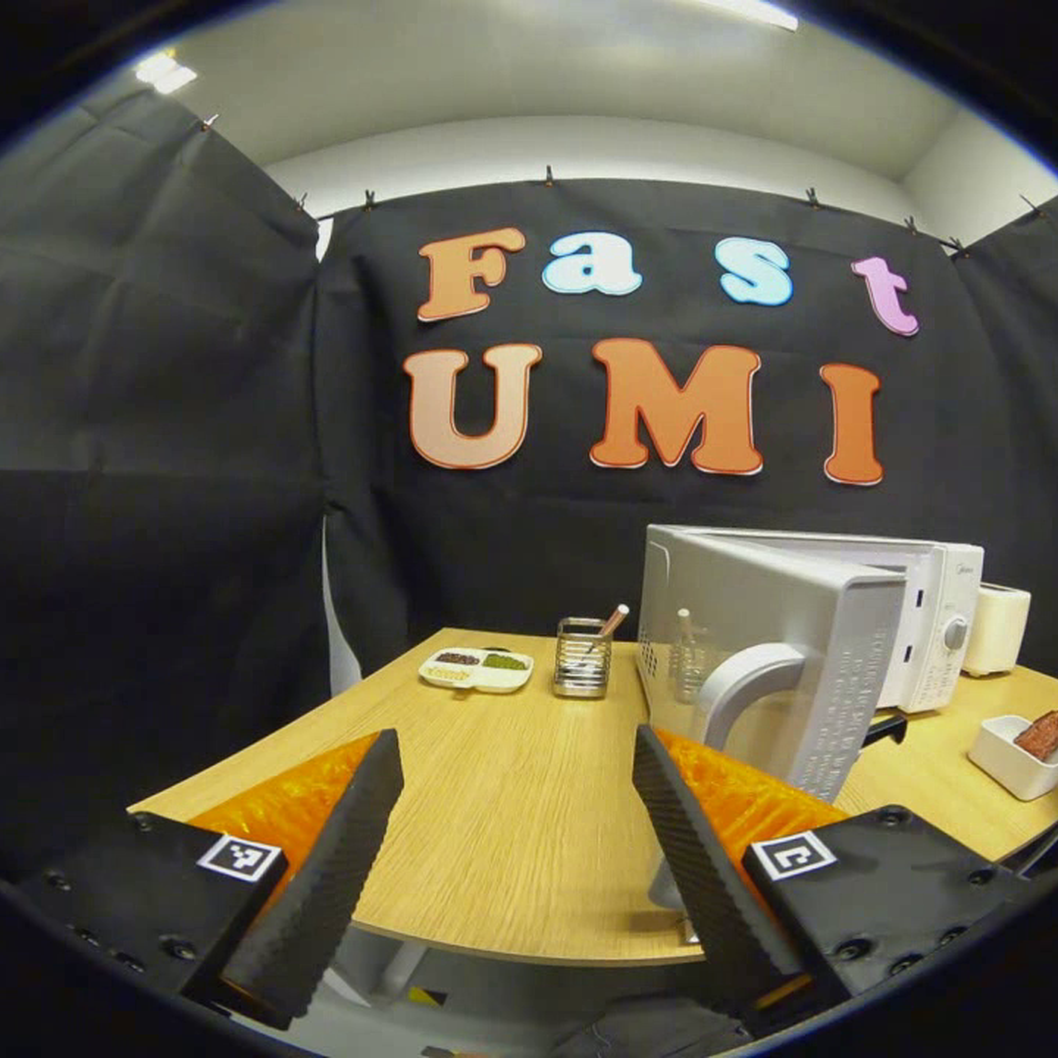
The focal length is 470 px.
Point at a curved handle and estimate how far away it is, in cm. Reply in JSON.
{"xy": [739, 691], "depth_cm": 13.7}
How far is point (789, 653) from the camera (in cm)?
13.9
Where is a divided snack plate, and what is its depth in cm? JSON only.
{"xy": [476, 670], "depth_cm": 68.0}
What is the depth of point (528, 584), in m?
1.026
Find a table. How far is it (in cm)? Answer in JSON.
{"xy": [512, 794], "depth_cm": 36.3}
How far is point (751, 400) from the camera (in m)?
0.872
